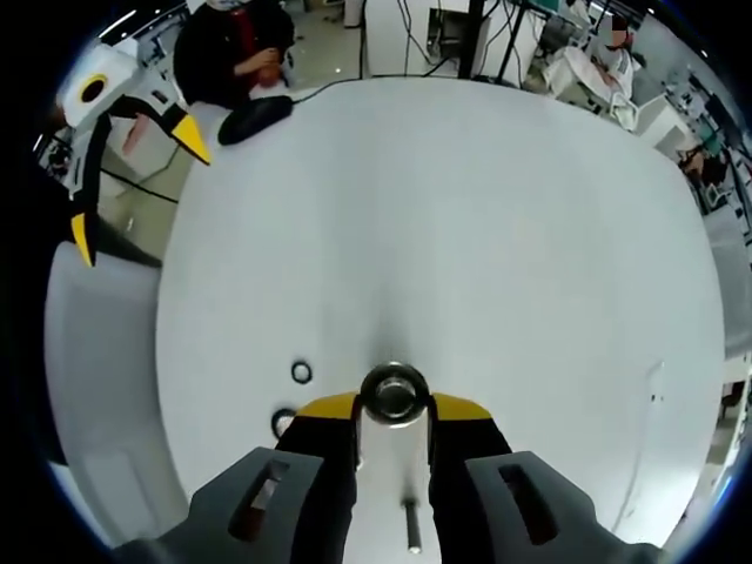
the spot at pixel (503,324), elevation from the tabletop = 0 inches
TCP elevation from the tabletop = 2 inches
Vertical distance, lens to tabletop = 7 inches
